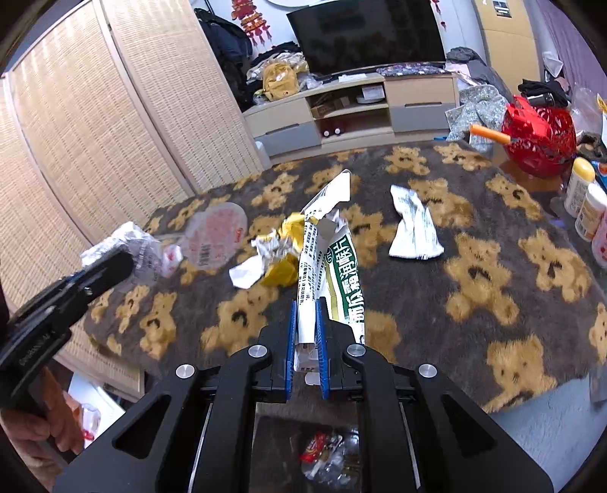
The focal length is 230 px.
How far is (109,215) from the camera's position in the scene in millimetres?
655

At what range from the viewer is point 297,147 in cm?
154.6

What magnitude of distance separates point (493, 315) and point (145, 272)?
31.5 centimetres

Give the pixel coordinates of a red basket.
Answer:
(539, 137)

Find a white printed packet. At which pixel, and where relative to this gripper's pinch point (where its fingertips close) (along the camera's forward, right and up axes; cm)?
[414, 228], offset (14.4, 14.1, 6.4)

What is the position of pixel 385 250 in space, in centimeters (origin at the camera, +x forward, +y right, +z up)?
(29.1, 10.7, -0.1)

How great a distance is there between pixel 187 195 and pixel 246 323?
0.744m

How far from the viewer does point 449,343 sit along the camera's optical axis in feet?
0.596

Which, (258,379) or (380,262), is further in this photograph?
(380,262)

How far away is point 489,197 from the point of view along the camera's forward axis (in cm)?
28.2

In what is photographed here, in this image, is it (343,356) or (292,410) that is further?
(292,410)

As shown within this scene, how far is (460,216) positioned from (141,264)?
0.375 m

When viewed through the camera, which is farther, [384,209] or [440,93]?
[440,93]

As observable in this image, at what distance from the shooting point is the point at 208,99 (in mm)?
829

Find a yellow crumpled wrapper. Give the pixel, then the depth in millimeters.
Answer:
[283,247], 287 millimeters

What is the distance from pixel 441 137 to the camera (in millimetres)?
1215

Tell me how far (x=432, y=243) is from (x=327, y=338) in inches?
8.99

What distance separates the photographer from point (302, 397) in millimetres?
199

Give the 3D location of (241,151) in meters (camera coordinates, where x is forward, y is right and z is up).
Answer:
(1.070, -0.307, 0.490)

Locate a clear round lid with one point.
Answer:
(218, 241)

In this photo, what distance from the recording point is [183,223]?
0.571 metres

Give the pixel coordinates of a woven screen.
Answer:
(76, 133)
